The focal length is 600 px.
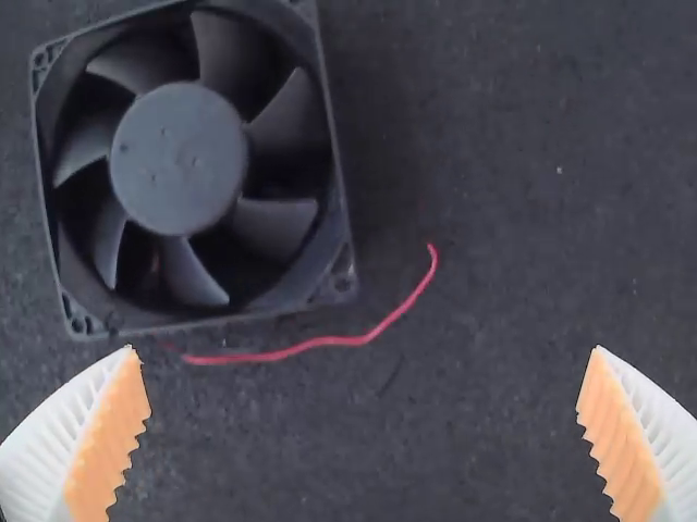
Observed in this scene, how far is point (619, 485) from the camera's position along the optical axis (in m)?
0.099

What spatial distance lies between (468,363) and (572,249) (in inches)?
2.10

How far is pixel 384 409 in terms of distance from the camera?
20.4 centimetres

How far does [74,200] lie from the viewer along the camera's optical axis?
0.553ft

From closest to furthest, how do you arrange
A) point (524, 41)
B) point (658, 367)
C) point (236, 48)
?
point (236, 48) < point (524, 41) < point (658, 367)

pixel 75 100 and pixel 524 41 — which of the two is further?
pixel 524 41

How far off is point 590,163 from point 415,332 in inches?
3.33

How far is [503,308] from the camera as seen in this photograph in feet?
0.651

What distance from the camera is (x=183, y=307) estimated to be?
0.172 m

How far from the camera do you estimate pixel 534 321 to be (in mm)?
199

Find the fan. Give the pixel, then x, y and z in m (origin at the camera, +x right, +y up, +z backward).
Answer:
(186,163), at (-0.048, 0.031, -0.161)

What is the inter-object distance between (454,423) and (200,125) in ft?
0.431

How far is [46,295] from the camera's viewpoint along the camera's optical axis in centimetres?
19.6

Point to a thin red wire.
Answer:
(328, 340)

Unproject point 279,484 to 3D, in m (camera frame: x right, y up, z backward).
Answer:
(-0.029, -0.078, -0.209)

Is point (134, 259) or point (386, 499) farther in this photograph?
point (386, 499)

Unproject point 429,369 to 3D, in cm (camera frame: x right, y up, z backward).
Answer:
(2.5, -3.3, -20.2)

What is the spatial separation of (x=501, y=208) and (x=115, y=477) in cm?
14.5

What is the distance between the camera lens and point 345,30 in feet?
0.598
